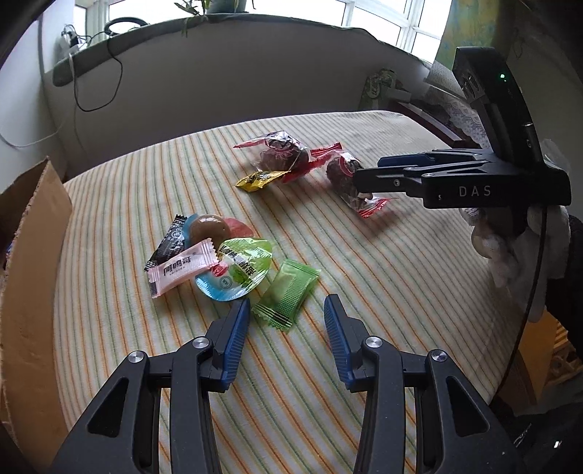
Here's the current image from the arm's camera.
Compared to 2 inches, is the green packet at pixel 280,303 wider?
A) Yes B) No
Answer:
B) No
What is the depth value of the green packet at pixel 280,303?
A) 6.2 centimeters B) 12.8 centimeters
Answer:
B) 12.8 centimeters
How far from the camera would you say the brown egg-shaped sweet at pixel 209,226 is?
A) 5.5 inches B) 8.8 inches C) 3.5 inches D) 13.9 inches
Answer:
A) 5.5 inches
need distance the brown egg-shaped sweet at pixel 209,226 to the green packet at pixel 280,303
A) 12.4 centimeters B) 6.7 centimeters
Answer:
B) 6.7 centimeters
